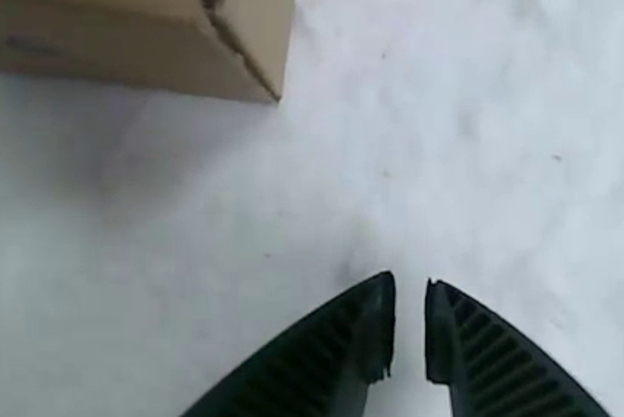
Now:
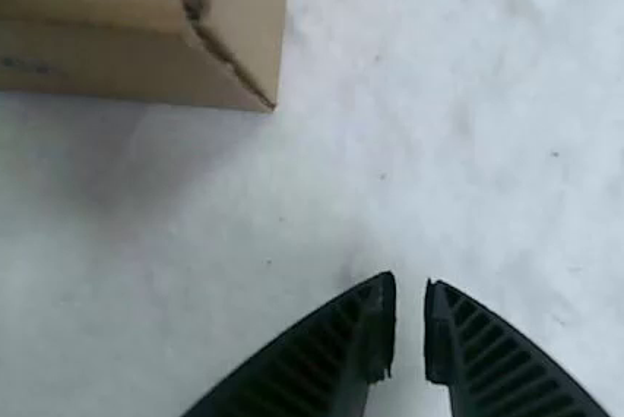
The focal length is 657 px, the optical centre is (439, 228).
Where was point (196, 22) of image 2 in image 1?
[210, 12]
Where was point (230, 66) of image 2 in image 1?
[240, 57]
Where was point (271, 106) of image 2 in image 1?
[276, 98]
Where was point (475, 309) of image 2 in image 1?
[476, 309]
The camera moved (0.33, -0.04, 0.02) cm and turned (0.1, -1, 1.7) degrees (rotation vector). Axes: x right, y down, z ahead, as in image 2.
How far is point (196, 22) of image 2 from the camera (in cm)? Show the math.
Match in image 1: (210, 12)
Lens distortion: small
With the camera's turn undone = (210, 12) rotated by (-0.1, 1, -1.7) degrees = (217, 21)
Parallax in x = 217 - 196 = 21 px
Pixels from centre = 217 - 439 = -222 px
Depth = (focal length × move right - pixels from centre × move ahead) / parallax = (657 × 0.33 - (-222) × 0.02) / 21 = (216.81 - (-4.44)) / 21 = 221.25 / 21 = 10.5 cm
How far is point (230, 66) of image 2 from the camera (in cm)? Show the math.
Match in image 1: (240, 57)
Lens distortion: small
With the camera's turn undone = (240, 57) rotated by (-0.1, 1, -1.7) degrees = (248, 65)
Parallax in x = 248 - 230 = 18 px
Pixels from centre = 248 - 439 = -191 px
Depth = (focal length × move right - pixels from centre × move ahead) / parallax = (657 × 0.33 - (-191) × 0.02) / 18 = (216.81 - (-3.82)) / 18 = 220.63 / 18 = 12.3 cm
